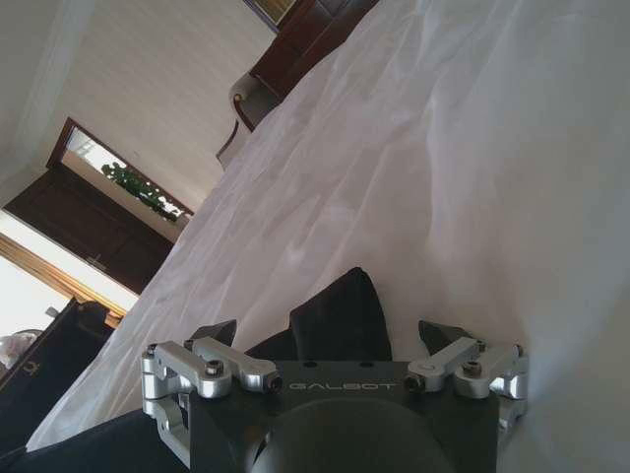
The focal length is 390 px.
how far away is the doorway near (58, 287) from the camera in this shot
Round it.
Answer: 16 feet
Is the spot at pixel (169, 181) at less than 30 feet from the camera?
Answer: yep
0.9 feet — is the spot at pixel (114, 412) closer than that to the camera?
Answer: nope
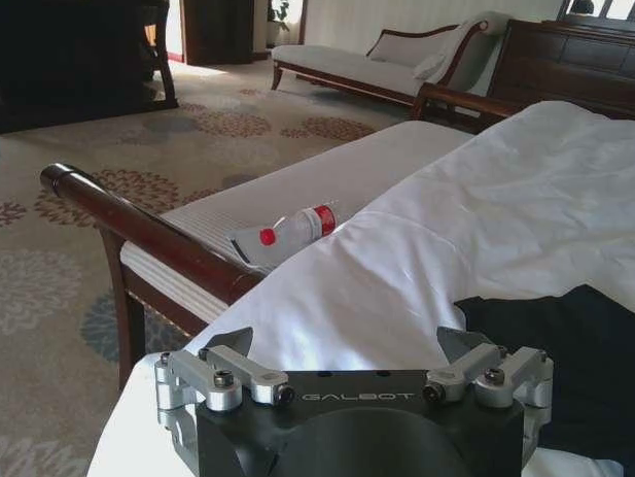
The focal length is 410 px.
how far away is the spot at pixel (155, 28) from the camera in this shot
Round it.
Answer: 9 feet
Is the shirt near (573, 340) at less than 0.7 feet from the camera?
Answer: nope
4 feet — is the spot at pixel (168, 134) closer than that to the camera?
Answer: nope
